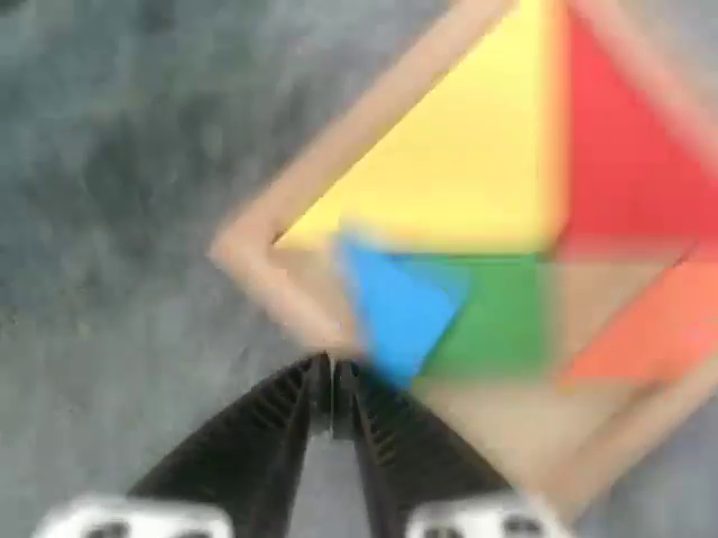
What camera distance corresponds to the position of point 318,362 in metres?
0.12

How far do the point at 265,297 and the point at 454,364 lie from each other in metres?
0.06

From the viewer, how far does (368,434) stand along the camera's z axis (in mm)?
96

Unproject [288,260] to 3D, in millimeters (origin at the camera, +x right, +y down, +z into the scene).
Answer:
(-18, -1, 142)

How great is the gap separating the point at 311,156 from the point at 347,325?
4.8 cm

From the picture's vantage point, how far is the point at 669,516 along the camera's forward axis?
16.3 cm

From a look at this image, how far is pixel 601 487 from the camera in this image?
0.16 m

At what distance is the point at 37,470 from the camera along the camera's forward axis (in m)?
0.15

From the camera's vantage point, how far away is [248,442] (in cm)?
9.3

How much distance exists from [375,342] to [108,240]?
7.8 centimetres

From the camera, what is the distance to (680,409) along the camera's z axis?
0.15 metres

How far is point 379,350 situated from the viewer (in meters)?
0.14

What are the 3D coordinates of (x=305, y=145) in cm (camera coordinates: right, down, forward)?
(-1.3, -3.2, 13.7)

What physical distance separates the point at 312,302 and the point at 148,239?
0.05 metres

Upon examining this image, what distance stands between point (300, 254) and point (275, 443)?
60 millimetres

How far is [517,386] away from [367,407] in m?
0.07

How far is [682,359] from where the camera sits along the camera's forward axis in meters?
0.15

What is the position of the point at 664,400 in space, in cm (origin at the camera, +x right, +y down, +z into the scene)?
(9.4, 4.1, 15.4)
